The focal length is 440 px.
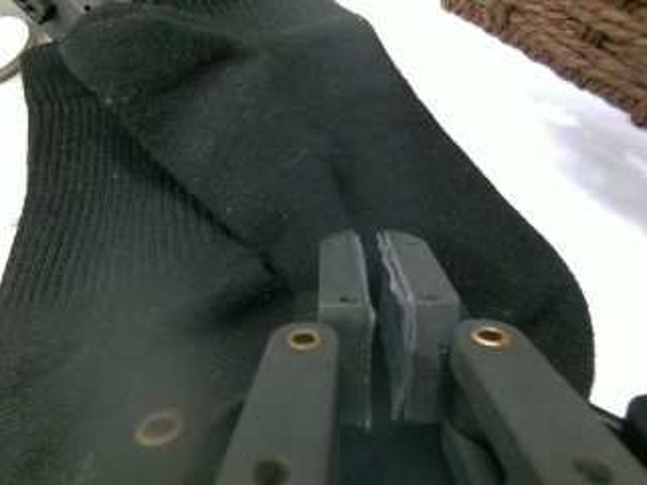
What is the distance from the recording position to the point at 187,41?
12.4cm

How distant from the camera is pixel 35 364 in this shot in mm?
96

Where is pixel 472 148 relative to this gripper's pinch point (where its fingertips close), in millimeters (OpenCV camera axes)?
(33, -34, 17)

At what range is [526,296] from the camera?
9.1 cm

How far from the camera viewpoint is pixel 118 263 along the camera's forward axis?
0.349 feet

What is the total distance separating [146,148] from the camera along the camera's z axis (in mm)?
117

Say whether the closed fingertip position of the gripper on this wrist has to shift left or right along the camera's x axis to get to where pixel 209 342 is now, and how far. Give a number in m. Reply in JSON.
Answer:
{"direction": "left", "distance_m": 0.035}

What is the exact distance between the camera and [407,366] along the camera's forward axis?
71 mm

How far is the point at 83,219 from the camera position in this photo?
119mm

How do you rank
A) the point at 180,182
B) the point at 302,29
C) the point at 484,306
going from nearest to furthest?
the point at 484,306 < the point at 180,182 < the point at 302,29

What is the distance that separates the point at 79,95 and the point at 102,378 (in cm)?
9.4

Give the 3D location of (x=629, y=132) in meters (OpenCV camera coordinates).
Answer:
(0.087, -0.031, 0.122)

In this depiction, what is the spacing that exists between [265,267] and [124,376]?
37 millimetres

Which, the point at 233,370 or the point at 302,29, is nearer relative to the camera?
the point at 233,370

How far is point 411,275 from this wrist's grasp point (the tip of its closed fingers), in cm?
3.7

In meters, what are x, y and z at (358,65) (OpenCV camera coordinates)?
(0.011, -0.053, 0.132)

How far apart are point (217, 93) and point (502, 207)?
81 millimetres

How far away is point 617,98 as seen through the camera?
122 mm

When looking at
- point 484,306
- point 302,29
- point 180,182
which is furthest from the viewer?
point 302,29

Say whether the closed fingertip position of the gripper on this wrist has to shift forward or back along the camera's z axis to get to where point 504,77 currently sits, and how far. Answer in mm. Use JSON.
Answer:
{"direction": "forward", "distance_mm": 26}

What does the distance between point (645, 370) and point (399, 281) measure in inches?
2.61

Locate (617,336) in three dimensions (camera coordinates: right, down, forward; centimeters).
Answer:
(6.8, 2.2, 10.0)

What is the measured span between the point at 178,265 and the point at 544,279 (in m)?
0.081

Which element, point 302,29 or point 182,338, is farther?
point 302,29

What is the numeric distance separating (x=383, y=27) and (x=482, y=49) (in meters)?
0.036

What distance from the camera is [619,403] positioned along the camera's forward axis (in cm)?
9.1

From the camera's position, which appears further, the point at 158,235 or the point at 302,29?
the point at 302,29
